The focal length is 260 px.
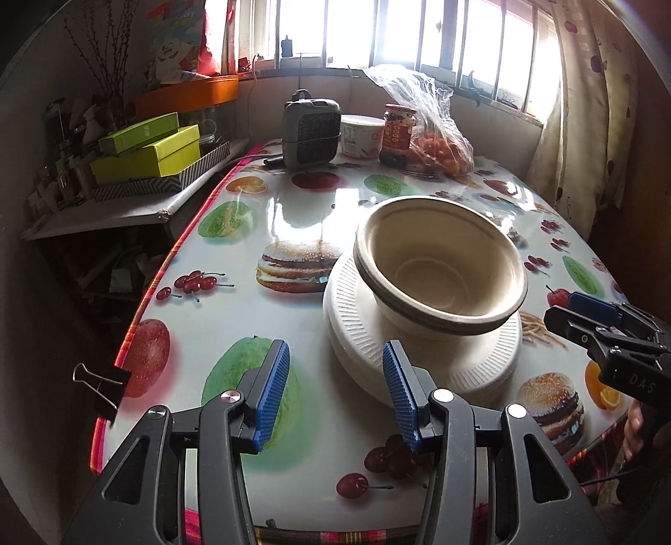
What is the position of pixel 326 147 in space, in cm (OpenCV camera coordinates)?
(-1.4, -25.2, 44.0)

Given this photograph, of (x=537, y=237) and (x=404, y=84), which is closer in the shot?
(x=537, y=237)

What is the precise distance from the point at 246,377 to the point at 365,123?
0.526 meters

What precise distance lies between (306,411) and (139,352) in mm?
156

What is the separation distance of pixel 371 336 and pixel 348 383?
3.8cm

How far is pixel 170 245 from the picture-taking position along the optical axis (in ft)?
1.415

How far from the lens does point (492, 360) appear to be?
0.160 meters

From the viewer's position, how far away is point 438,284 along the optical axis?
0.670 ft

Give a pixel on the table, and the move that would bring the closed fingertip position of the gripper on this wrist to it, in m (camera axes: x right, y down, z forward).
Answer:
(294, 218), offset (-0.051, -0.116, 0.193)

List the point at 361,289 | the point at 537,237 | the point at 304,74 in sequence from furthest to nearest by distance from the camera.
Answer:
the point at 304,74 > the point at 537,237 > the point at 361,289

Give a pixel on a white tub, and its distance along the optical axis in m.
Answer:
(363, 134), 0.479 m

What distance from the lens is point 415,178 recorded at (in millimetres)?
457

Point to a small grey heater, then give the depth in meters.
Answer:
[310,134], 0.400 meters

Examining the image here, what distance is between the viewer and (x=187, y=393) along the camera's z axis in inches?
6.15

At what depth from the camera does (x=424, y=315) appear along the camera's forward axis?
13.2 centimetres

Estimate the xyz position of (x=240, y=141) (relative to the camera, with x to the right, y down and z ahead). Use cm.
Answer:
(-28.2, -42.5, 66.1)

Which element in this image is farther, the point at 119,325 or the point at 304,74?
the point at 119,325

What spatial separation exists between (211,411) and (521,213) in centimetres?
56.6

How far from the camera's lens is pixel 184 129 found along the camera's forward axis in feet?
1.336

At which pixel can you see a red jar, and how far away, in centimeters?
(399, 134), 44.6 centimeters

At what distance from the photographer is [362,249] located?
0.525 ft
